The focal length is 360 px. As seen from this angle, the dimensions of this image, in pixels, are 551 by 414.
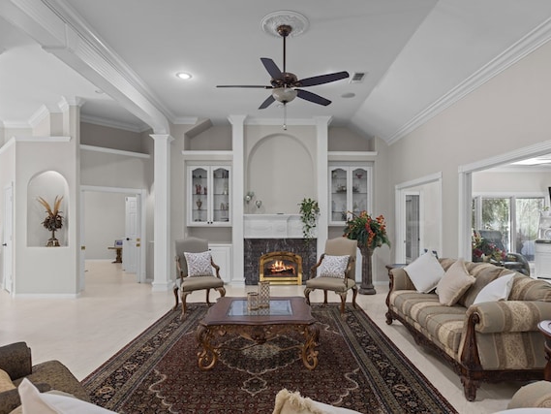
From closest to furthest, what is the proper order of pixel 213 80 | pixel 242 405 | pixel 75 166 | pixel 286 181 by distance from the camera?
pixel 242 405 < pixel 213 80 < pixel 75 166 < pixel 286 181

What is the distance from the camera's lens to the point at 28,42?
442cm

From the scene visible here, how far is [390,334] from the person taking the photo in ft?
13.8

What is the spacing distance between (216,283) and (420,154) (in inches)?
147

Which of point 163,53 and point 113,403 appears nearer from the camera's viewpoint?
point 113,403

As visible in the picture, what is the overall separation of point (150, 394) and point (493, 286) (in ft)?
9.66

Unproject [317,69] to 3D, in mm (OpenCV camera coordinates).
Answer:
(562, -1848, 4871)

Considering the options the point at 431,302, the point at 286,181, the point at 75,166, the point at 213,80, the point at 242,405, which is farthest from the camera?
the point at 286,181

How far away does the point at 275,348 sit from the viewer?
3713 millimetres

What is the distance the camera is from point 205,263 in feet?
18.1

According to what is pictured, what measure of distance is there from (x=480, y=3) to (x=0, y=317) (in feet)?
22.1

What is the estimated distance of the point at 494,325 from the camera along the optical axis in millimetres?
2552

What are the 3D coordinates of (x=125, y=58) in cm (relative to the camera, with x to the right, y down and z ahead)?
(-185, -183, 455)

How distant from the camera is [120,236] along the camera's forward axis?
12.2m

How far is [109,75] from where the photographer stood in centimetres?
450

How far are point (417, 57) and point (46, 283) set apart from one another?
6.68 meters

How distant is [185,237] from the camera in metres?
7.33

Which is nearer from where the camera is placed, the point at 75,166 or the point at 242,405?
the point at 242,405

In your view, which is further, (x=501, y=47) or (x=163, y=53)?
(x=163, y=53)

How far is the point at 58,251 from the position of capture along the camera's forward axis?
634 cm

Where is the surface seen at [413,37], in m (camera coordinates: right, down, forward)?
(1.53, -1.89, 4.00)

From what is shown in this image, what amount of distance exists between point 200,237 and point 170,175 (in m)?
1.42

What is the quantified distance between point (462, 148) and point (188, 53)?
11.6 ft
